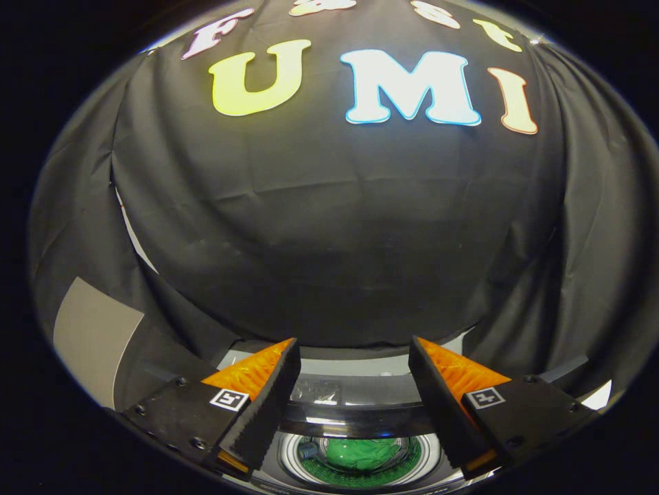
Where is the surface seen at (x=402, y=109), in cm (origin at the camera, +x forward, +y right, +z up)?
(45.8, 17.3, 41.7)

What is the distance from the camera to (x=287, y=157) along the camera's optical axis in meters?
0.579

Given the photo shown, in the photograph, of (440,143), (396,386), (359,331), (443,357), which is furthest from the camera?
(359,331)

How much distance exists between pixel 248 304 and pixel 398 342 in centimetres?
69.3

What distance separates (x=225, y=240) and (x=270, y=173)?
1.042ft

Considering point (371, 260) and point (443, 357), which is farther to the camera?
point (371, 260)

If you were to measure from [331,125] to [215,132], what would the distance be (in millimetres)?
358

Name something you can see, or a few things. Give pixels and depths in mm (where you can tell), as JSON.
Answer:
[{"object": "draped black cloth wall", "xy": [352, 240], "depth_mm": 678}, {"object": "square marker tag", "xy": [228, 399], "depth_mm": 65}, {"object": "pale grey panel", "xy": [93, 337]}, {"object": "crumpled green garment", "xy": [362, 452]}, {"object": "washing machine", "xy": [352, 412]}]

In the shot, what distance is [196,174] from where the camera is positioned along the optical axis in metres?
0.610

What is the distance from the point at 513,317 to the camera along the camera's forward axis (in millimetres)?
662

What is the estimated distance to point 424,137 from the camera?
1.615 feet

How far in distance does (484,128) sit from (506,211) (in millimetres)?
333

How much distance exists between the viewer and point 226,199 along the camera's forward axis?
2.155 ft

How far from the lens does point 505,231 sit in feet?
2.034

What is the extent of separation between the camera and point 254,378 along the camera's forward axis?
0.092 meters

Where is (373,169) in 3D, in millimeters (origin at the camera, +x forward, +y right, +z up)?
(564, 111, 242)

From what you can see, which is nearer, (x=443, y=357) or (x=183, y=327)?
(x=443, y=357)

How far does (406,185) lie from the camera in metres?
0.571
